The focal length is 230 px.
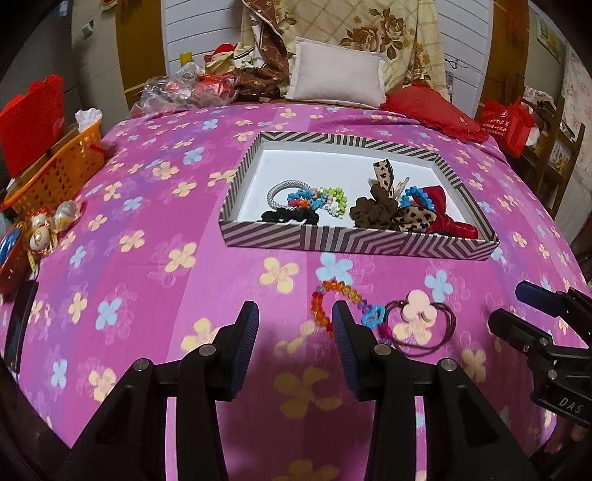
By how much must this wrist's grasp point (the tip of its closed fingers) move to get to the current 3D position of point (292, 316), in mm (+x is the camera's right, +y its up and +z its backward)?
(-3, -22, -53)

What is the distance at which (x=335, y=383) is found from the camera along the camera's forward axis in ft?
0.482

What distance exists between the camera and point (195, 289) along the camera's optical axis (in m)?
0.196

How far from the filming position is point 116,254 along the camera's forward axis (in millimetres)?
219

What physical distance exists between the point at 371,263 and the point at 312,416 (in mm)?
152

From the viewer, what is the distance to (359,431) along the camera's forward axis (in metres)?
0.121

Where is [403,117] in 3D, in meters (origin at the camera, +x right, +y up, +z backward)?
(0.347, 0.427, -0.590)

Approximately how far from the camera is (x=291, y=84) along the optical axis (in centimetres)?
74.5

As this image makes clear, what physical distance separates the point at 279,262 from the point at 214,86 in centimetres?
85.2

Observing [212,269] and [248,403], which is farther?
[212,269]

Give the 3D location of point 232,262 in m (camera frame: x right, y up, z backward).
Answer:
(-0.063, -0.014, -0.218)

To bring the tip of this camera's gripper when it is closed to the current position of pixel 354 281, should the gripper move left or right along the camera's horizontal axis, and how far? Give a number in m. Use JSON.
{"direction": "right", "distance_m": 0.055}

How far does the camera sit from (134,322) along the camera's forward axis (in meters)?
0.168

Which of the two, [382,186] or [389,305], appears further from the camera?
[382,186]

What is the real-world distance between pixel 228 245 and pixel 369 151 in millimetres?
287

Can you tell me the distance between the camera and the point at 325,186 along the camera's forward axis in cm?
29.9

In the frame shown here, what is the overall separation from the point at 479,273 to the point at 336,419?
0.762 ft

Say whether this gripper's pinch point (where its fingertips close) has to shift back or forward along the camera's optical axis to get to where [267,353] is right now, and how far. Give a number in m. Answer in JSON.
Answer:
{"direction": "forward", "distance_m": 0.031}

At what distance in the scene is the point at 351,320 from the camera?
0.098 metres

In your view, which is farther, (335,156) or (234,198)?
(335,156)

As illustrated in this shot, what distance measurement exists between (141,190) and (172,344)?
27.2 cm

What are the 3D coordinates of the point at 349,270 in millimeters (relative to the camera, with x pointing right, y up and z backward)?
(52, -21, -214)

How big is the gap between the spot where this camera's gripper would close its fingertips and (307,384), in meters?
0.069

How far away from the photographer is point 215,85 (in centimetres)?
68.3

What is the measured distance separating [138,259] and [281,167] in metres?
0.237

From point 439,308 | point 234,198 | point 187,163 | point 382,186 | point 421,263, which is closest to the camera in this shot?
point 439,308

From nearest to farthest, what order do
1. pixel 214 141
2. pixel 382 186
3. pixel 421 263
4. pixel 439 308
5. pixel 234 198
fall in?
pixel 439 308
pixel 421 263
pixel 234 198
pixel 382 186
pixel 214 141
